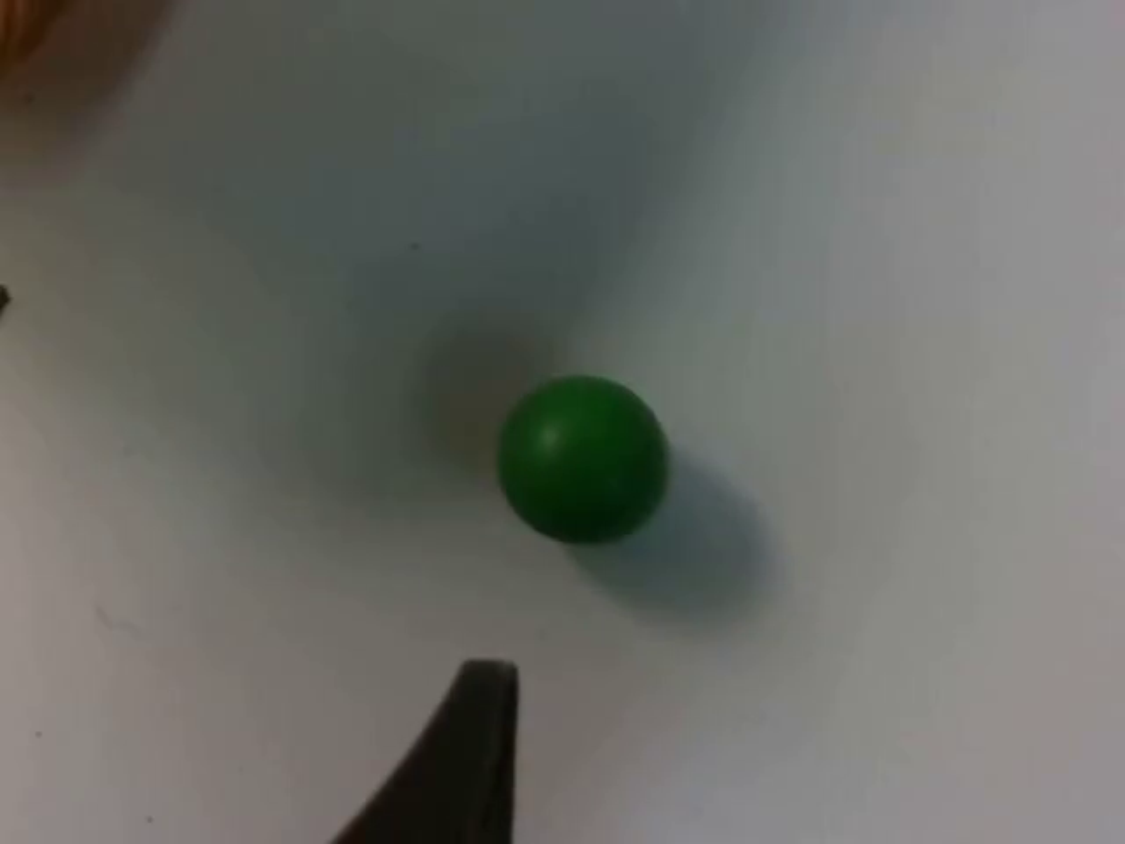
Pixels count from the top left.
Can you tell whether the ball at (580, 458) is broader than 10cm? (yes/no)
no
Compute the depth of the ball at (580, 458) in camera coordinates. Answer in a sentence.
Measured from the camera, the ball at (580, 458) is 249mm away.
